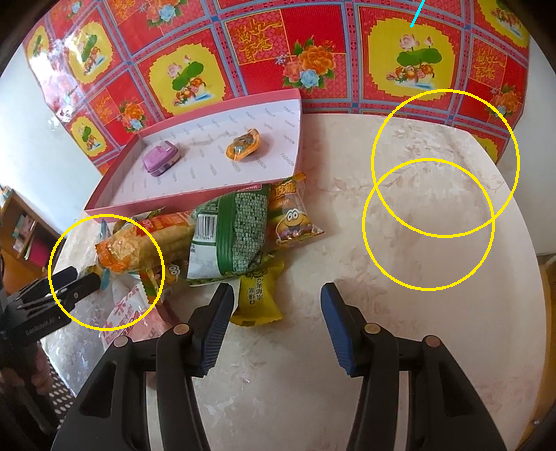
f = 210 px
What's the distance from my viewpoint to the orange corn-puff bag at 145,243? The distance from the camera to the orange corn-puff bag at 145,243 is 106 millimetres.
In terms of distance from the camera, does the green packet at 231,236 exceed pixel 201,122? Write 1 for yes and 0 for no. 0
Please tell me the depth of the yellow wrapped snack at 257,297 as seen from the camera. The camera's distance to the yellow wrapped snack at 257,297 comes out to 114 millimetres.
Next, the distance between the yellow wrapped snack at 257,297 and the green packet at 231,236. The yellow wrapped snack at 257,297 and the green packet at 231,236 are 37 millimetres apart.
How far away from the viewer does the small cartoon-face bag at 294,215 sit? The distance from the camera to the small cartoon-face bag at 294,215 is 123 millimetres.
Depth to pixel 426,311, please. Along the camera's viewing axis, pixel 426,311 is 101 millimetres out.
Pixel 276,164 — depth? The image puts pixel 276,164 at a depth of 192 millimetres.
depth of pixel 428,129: The estimated depth of pixel 428,129 from the camera is 187 millimetres.
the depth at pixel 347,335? From where the picture was taken, pixel 347,335 is about 72 millimetres away.
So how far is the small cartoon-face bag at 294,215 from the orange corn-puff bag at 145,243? The small cartoon-face bag at 294,215 and the orange corn-puff bag at 145,243 sit about 89 millimetres from each other.
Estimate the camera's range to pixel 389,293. Pixel 389,293 sits 115 millimetres from the camera.
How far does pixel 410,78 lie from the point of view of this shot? From where the picture was taken, pixel 410,78 is about 167 millimetres away.
